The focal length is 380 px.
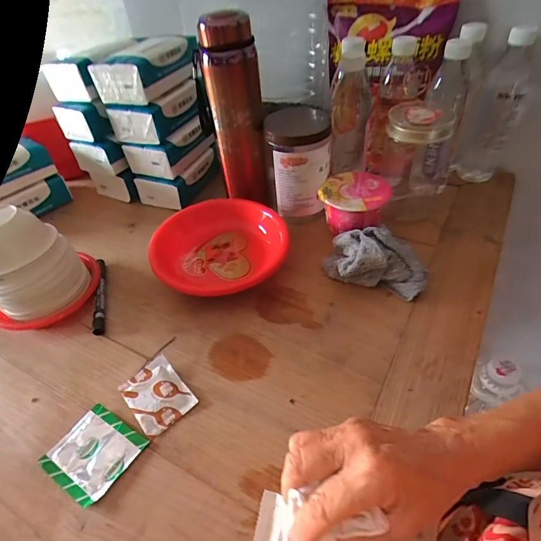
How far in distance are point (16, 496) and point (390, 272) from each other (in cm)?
46.7

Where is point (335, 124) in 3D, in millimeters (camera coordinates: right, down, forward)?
(104, -235, 606)

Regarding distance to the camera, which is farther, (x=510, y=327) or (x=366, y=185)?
(x=510, y=327)

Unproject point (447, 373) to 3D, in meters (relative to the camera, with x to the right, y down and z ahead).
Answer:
(0.193, 0.113, 0.413)

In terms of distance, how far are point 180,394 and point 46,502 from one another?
15.0 centimetres

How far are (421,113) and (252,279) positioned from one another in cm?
32.0

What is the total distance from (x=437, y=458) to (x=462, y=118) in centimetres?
53.3

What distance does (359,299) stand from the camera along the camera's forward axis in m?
0.49

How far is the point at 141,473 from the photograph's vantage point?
14.39 inches

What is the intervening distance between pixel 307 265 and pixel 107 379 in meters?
0.30

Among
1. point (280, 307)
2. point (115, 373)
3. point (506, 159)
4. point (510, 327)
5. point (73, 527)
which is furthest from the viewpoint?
point (510, 327)

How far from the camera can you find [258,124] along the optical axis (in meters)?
0.55

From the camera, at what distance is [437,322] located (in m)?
0.46

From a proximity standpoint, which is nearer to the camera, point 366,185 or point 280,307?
point 280,307

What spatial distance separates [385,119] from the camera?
0.62m

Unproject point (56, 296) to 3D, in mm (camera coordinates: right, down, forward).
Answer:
(-285, 35, 505)

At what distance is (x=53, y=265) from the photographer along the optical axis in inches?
19.48

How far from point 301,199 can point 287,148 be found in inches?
3.38

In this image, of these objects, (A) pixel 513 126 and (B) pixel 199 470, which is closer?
(B) pixel 199 470

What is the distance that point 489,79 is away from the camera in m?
0.56

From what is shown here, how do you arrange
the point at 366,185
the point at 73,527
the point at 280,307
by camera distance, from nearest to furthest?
the point at 73,527
the point at 280,307
the point at 366,185

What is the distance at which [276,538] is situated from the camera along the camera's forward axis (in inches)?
10.01

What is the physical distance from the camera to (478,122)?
60.6cm
